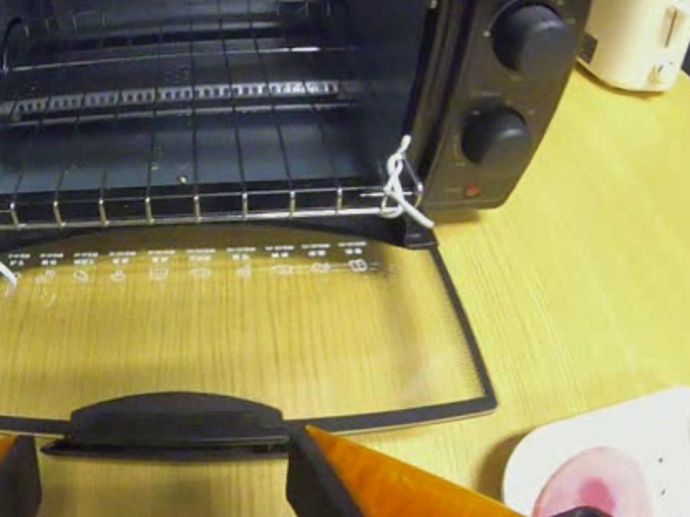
- depth from camera for the door handle seen at x=174, y=420
A rough figure will do.
- 241 mm
- How much distance separates the camera from the spot at pixel x=461, y=227? A rough figure will do.
- 352 mm
- The spot at pixel x=553, y=184 — depth? A rough figure will do.
- 384 mm
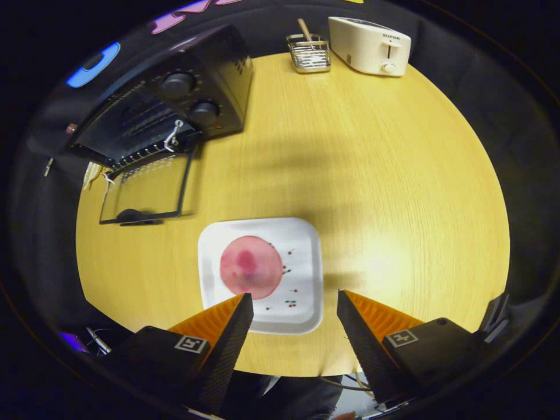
- depth from camera for the round wooden table seen at x=381, y=175
A rough figure will do.
- 208 mm
- How much distance separates the camera from the black toaster oven seen at x=181, y=105? A rough figure will do.
- 192 mm
- The spot at pixel x=388, y=205 — depth? A rough figure will do.
- 198 mm
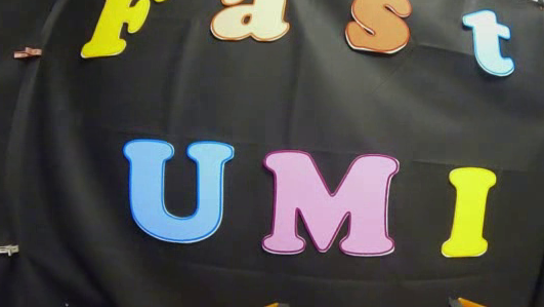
- depth from camera for the spot at pixel x=328, y=206
A rough figure will do.
- 849 mm
- How much distance separates the camera from the spot at pixel x=503, y=219? A rough figure will do.
- 783 mm
- The spot at pixel x=150, y=262 — depth? A rough figure will do.
- 906 mm
